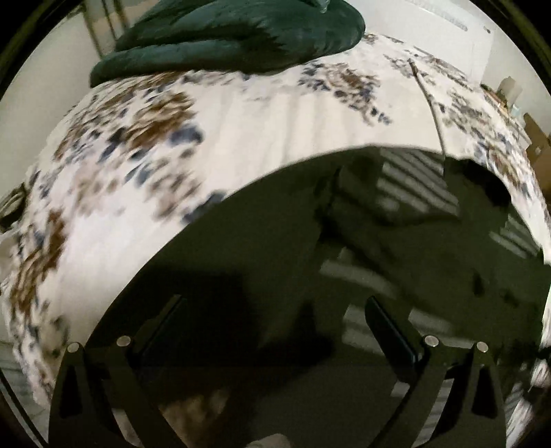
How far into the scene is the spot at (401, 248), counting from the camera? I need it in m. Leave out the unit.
0.180
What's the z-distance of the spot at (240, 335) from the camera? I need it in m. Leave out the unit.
0.153
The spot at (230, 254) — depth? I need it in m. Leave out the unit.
0.175
